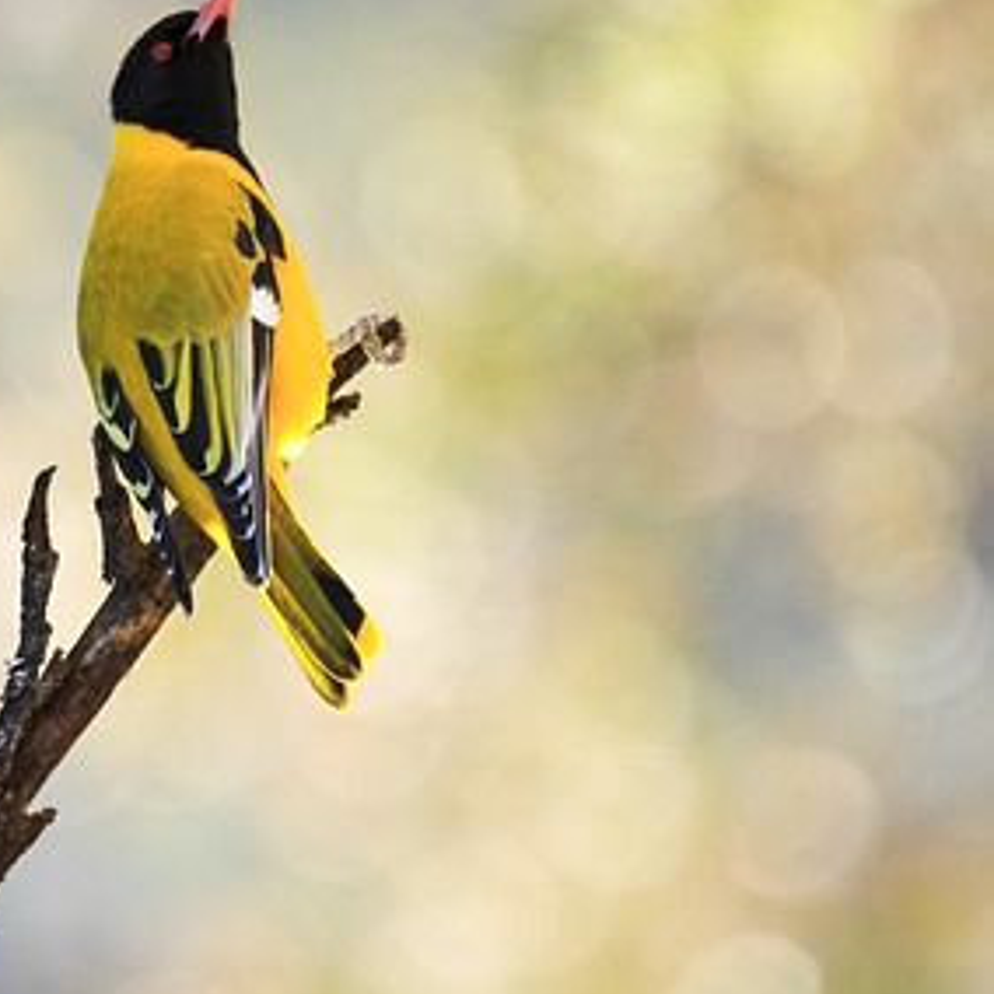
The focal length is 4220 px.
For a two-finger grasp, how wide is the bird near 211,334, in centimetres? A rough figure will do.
7
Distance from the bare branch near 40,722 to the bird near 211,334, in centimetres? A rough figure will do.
21
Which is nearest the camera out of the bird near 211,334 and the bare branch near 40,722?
bare branch
